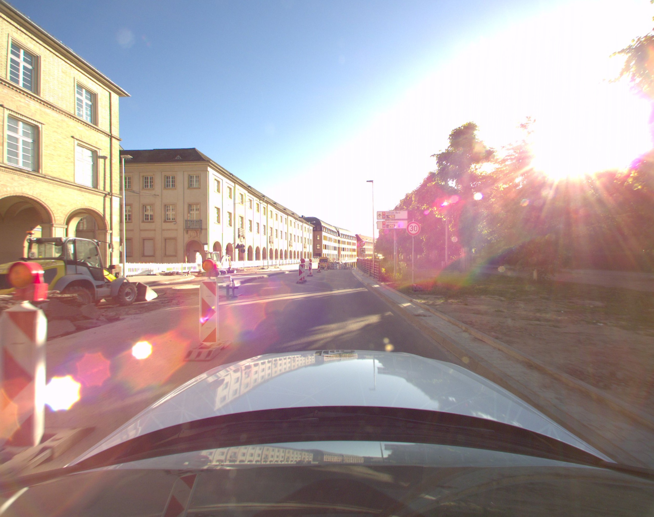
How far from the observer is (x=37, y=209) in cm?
1570

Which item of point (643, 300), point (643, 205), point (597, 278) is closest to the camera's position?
point (643, 300)

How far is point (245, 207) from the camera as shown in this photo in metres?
40.5

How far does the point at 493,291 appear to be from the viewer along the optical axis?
30.5 feet

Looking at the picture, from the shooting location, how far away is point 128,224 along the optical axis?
3030 centimetres

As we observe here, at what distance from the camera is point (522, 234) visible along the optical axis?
451 inches

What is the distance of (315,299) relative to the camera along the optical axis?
9.09 m

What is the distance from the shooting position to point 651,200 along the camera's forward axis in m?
11.8

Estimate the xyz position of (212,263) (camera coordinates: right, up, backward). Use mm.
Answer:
(-11955, -625, -24548)

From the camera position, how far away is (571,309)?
6.27 m

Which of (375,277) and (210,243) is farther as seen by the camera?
(210,243)

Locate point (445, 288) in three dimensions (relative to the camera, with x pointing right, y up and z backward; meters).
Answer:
(4.82, -1.32, -10.37)

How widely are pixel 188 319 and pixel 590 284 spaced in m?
16.3

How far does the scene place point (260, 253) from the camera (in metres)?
47.2

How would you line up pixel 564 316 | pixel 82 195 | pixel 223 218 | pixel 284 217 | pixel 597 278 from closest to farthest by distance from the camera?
1. pixel 564 316
2. pixel 597 278
3. pixel 82 195
4. pixel 223 218
5. pixel 284 217

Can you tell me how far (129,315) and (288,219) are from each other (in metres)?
59.0

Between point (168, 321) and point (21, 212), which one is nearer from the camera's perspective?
point (168, 321)

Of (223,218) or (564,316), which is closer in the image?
(564,316)

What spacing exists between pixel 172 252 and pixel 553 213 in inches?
1394

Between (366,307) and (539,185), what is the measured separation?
10641mm

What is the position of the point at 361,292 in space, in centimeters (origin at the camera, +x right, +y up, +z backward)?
(139, -160, -1116)

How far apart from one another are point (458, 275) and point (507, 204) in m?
6.18

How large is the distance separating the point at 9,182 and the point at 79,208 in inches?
126
